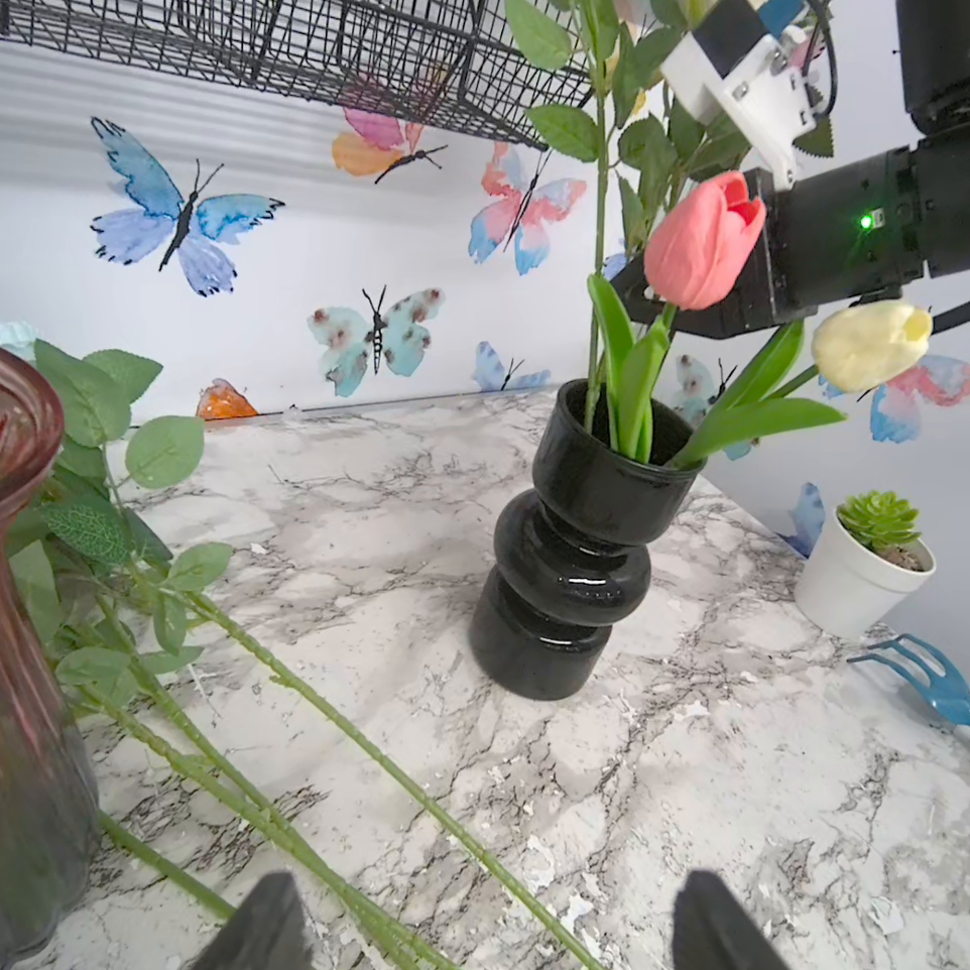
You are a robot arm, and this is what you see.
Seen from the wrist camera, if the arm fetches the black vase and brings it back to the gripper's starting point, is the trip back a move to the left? Yes
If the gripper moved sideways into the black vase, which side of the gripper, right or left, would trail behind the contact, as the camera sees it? Left
